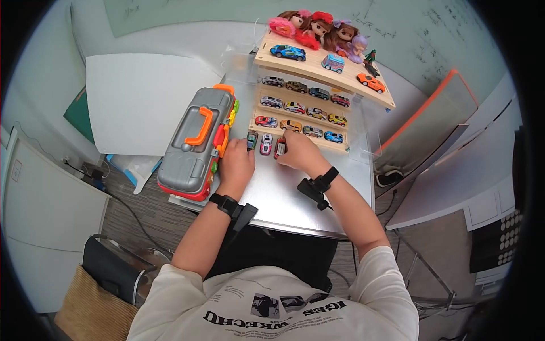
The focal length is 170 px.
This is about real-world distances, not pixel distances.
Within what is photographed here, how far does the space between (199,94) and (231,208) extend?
286 millimetres

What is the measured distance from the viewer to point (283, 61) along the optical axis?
0.939ft

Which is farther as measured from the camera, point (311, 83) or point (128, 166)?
point (128, 166)

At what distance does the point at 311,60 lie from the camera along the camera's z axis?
1.003ft

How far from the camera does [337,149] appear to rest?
516mm

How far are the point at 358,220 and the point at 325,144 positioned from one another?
0.896 ft

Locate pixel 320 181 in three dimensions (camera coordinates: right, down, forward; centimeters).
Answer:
(12.6, 2.2, 35.6)

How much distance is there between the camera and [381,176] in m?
1.31

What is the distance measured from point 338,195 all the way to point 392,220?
1.40m

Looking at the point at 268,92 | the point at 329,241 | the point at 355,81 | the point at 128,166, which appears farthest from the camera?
the point at 128,166

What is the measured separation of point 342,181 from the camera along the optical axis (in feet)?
1.18

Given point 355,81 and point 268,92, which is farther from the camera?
point 268,92

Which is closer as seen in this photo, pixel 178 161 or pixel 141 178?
pixel 178 161

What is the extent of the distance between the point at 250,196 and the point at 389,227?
1439mm

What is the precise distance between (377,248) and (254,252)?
344mm

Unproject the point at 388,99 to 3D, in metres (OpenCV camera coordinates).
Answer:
(0.294, -0.163, 0.298)

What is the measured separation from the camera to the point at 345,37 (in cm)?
29.3

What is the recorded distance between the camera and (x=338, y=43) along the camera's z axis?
315 millimetres

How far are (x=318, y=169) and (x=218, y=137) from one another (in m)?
0.22

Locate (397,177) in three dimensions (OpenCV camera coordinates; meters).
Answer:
(1.299, 0.062, 1.297)

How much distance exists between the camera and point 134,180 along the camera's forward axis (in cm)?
108.4

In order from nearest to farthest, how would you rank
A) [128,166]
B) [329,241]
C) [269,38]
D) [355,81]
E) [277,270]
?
[355,81] → [269,38] → [277,270] → [329,241] → [128,166]

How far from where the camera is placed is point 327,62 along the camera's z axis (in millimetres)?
283
